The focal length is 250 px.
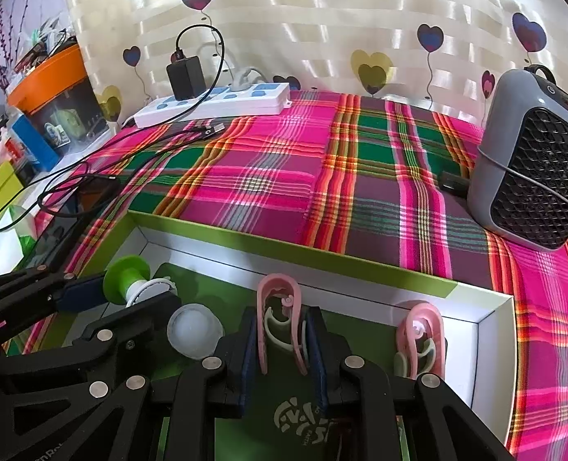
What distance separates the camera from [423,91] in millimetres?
304

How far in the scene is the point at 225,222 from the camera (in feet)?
0.592

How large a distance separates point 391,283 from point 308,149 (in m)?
0.167

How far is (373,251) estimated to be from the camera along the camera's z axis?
155mm

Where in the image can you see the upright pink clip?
(279, 304)

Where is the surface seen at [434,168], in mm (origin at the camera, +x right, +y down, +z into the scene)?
(147, -63, 212)

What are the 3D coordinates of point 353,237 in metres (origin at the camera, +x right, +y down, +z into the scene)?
(0.046, 0.004, 0.163)

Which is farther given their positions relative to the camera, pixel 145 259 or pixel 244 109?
pixel 244 109

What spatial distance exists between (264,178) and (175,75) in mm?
254

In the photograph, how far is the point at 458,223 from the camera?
159 millimetres

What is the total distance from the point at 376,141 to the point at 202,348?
24.8cm

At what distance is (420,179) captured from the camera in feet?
0.650

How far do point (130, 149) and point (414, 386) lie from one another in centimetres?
39.0

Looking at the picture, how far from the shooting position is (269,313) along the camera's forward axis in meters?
0.114

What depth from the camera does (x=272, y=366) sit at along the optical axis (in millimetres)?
111

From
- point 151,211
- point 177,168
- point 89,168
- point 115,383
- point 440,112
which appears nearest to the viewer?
point 115,383

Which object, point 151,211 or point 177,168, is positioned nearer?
point 151,211

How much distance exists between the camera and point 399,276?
4.16 inches
